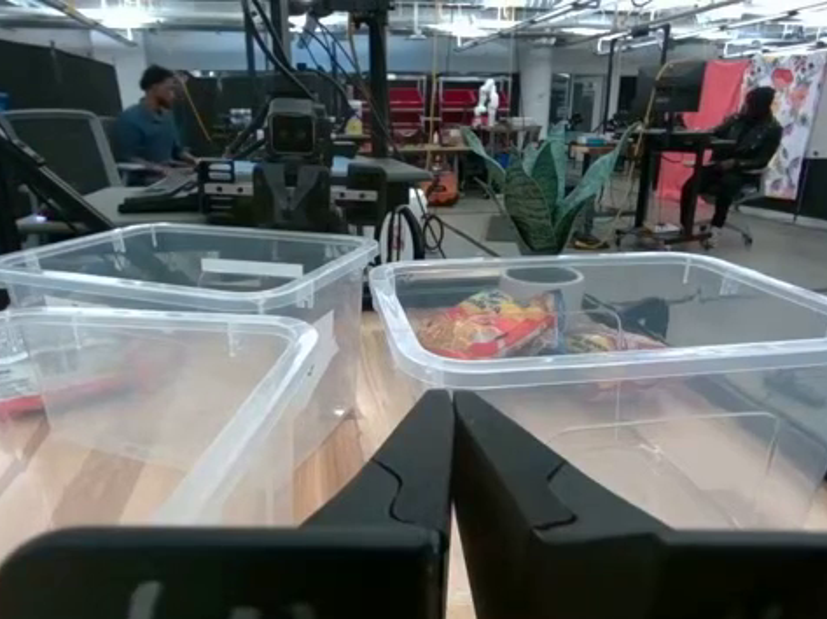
Aligning the TCP with the orange packet at column 486, row 324 requires a shift to the right.
Counting only the direction the gripper points, the orange packet at column 486, row 324 is ahead of the jaw tips by 28.3 centimetres.
